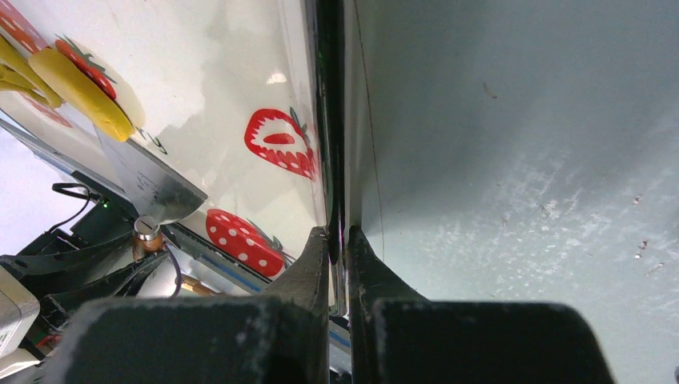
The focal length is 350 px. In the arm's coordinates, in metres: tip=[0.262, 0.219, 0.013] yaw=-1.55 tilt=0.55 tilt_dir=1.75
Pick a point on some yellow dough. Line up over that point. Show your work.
Yellow dough: at (50, 64)
Where the gripper would land: (342, 231)
Gap right in the picture: about -0.145 m
Gap up in the picture: about 0.039 m
Picture right, in the arm's axes = (cos(yaw), sin(yaw)) = (cos(-1.55), sin(-1.55)) = (0.021, -1.000)
Picture up, in the arm's axes = (-sin(yaw), cos(yaw)) = (1.000, 0.021)
Move = gap right * picture right + gap up * picture up = -0.145 * (0.021, -1.000) + 0.039 * (1.000, 0.021) = (0.036, 0.146) m
New position = tip + move = (0.262, 0.219) + (0.036, 0.146) = (0.298, 0.365) m
Length of the move = sqrt(0.036^2 + 0.146^2) = 0.150 m
Lined up already (within 0.02 m)? 0.150 >= 0.02, so no
